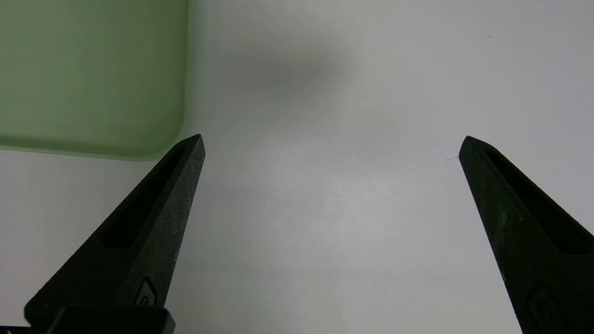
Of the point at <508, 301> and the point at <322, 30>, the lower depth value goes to the point at <322, 30>.
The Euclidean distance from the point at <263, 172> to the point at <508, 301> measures 23.3 centimetres.
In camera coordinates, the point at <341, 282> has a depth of 26.8 centimetres.
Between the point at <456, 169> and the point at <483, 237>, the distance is 6.3 centimetres.
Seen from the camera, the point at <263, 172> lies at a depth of 24.5 centimetres.
